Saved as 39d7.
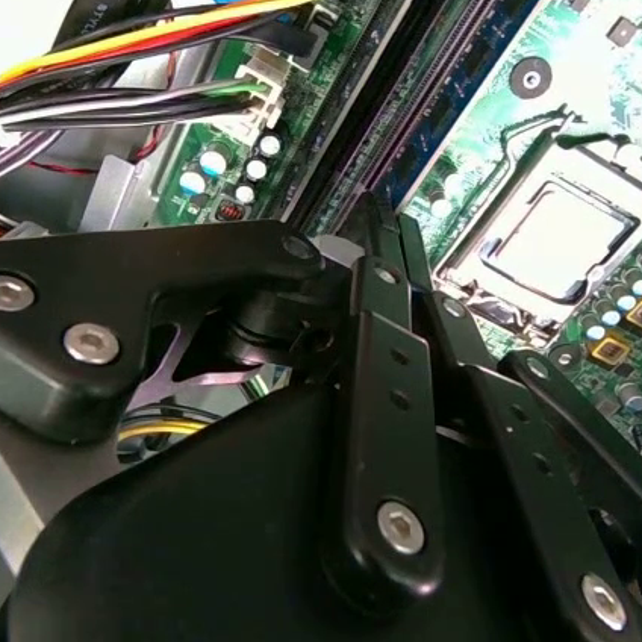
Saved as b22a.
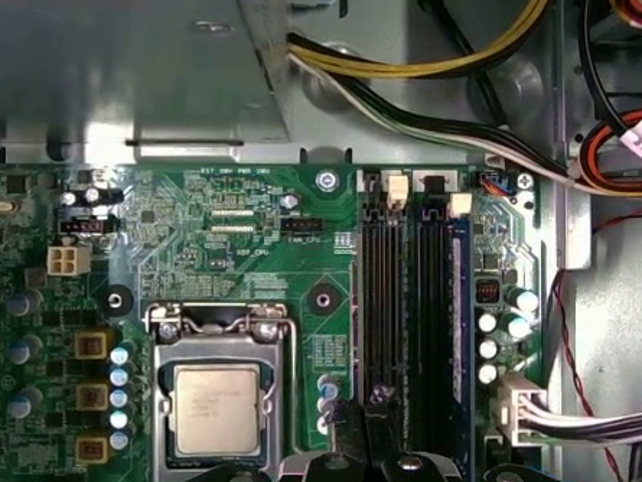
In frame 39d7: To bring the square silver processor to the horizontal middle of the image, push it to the left.
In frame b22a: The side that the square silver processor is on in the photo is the left.
